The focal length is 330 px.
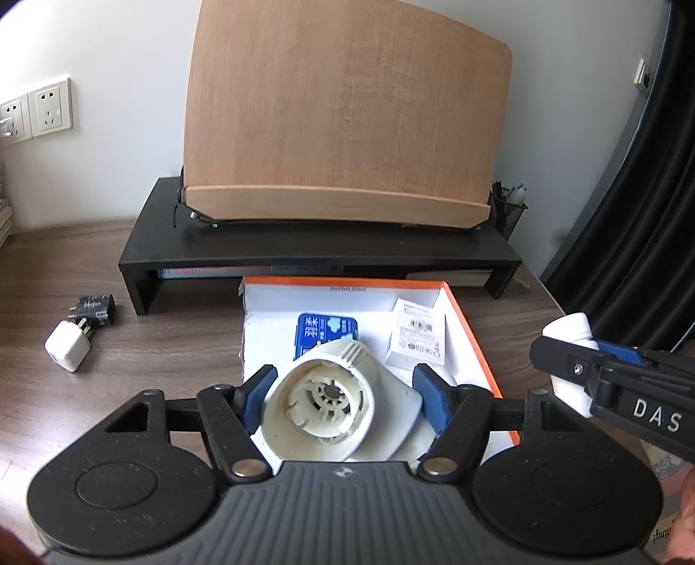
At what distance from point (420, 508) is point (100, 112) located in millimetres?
532

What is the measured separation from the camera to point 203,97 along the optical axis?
0.842 feet

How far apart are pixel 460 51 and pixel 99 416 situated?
551 mm

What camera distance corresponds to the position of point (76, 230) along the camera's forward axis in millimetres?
381

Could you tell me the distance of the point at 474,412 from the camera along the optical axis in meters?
0.083

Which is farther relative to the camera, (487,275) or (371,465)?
(487,275)

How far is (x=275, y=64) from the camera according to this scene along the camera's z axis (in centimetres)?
25.9

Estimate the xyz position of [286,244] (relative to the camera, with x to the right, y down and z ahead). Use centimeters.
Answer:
(-6.1, -5.2, 31.9)

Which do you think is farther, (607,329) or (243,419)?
(607,329)

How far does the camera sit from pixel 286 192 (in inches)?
12.66

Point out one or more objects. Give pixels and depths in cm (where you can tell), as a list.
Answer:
- white charger [68, 346]
- wooden board [343, 113]: 30.6 cm
- black riser [322, 248]: 32.6 cm
- orange-rimmed white box [461, 346]: 32.6 cm
- small white carton [419, 337]: 32.6 cm
- black charger [97, 310]: 27.2 cm

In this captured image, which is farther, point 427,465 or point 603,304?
point 603,304

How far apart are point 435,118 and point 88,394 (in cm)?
47.8

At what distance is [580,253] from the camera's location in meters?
0.674

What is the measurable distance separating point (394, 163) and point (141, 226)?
295mm

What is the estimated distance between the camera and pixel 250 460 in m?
0.063

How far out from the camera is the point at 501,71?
0.312 metres

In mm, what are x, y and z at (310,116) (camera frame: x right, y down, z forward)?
(-37, -188, 299)
